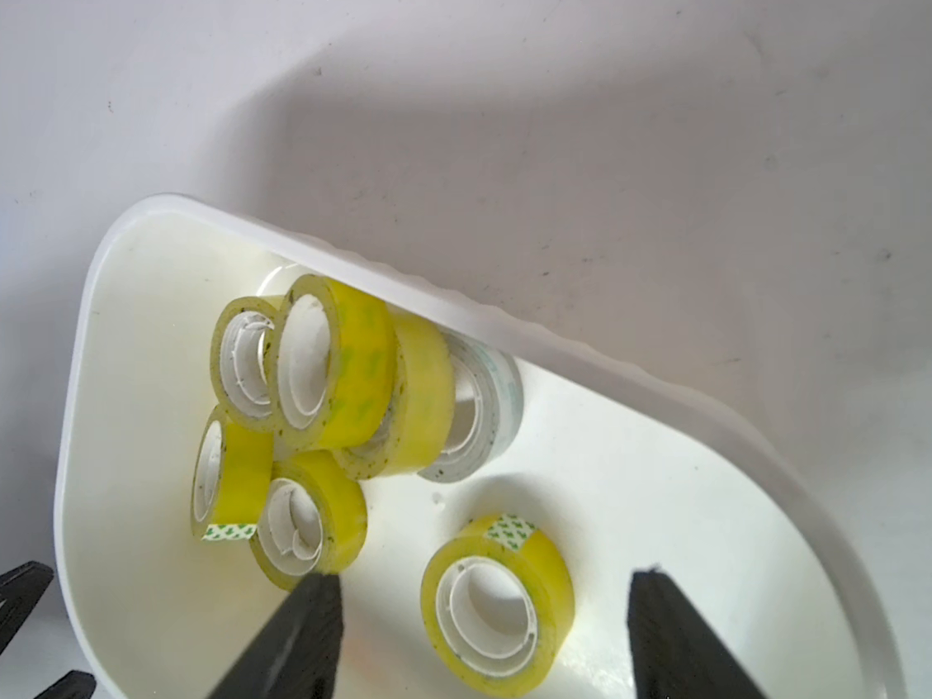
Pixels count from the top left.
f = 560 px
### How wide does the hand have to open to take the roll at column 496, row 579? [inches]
2.1 inches or so.

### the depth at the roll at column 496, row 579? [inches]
The depth is 7.3 inches.

